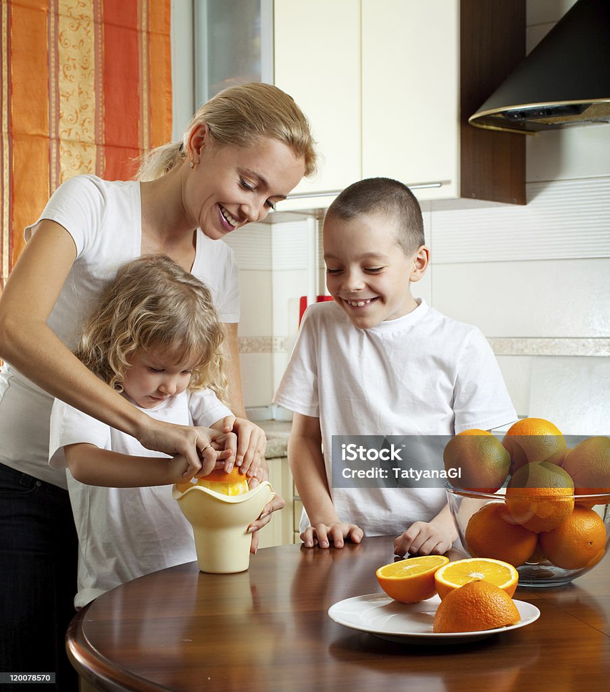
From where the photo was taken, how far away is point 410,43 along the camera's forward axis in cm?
251

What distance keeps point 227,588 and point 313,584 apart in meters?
0.10

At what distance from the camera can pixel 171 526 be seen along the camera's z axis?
128cm

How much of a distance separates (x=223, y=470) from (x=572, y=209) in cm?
187

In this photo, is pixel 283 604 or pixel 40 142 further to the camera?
pixel 40 142

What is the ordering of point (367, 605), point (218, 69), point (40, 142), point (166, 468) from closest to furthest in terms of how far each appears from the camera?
point (367, 605) < point (166, 468) < point (40, 142) < point (218, 69)

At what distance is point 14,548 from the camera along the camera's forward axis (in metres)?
1.35

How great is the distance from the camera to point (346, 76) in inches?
105

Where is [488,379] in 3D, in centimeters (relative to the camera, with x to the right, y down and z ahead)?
(31, 6, 147)

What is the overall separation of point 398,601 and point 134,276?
0.67 metres

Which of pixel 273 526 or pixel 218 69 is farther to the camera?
pixel 218 69

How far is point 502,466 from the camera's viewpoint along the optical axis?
975 millimetres

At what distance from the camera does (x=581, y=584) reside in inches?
39.9

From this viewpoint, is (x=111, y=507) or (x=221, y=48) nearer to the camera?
(x=111, y=507)

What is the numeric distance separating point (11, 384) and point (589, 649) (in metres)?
0.97

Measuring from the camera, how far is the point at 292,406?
156cm

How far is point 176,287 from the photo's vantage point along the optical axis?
134 cm

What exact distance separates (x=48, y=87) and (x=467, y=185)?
128cm

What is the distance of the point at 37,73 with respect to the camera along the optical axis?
2553 mm

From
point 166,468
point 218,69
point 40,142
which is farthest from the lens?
point 218,69

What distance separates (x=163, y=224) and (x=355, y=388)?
44 centimetres

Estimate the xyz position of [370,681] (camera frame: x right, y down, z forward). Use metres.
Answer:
(0.05, 0.28, 0.71)

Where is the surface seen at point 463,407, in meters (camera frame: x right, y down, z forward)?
(0.27, 0.10, 1.46)
